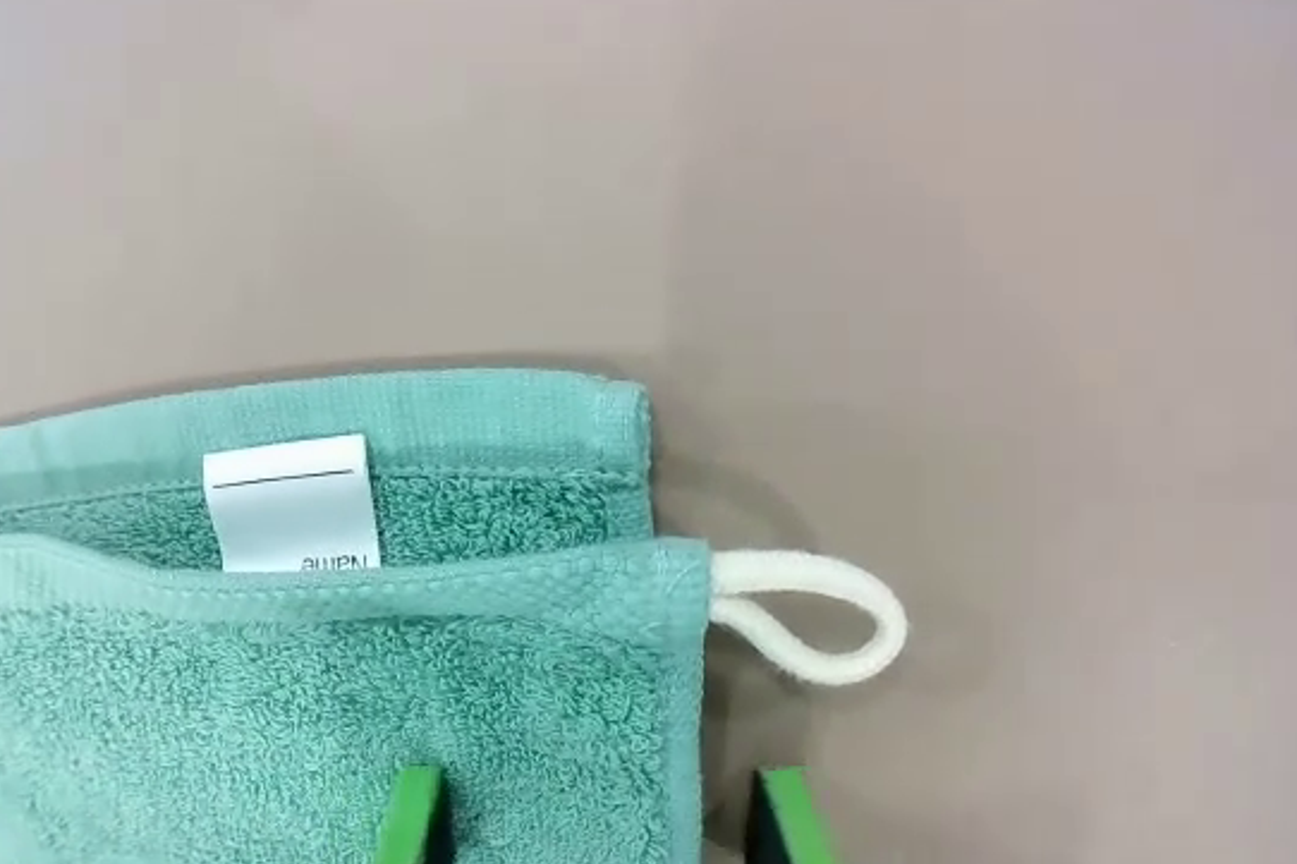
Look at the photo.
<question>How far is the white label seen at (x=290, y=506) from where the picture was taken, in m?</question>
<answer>It's 0.140 m away.</answer>
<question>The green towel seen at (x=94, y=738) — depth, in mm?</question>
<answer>Roughly 157 mm.</answer>
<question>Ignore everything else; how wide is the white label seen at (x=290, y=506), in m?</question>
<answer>The white label seen at (x=290, y=506): about 0.022 m.</answer>
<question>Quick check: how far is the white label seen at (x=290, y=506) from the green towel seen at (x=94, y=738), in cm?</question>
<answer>I'd say 7.2 cm.</answer>
